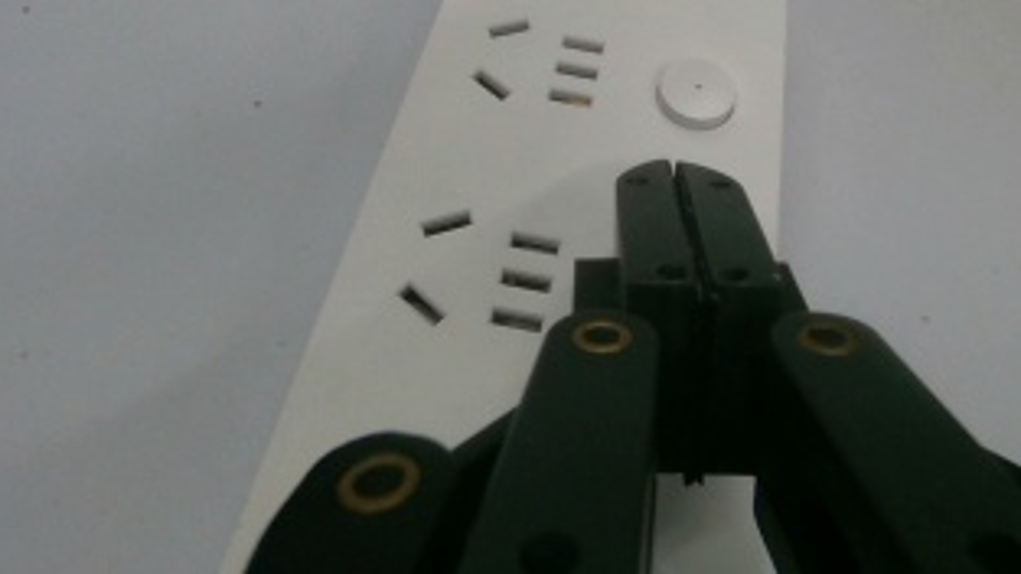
Query: Does a 3.1 cm opening suffice to grasp the round white button across its width?
A. Yes B. No
Result: A.
Query: Camera distance of the white plastic two-socket power strip?
A. 6 cm B. 9 cm C. 19 cm D. 13 cm
Result: D.
Query: At what distance from the camera does the round white button appear?
A. 19 cm B. 13 cm
Result: B.
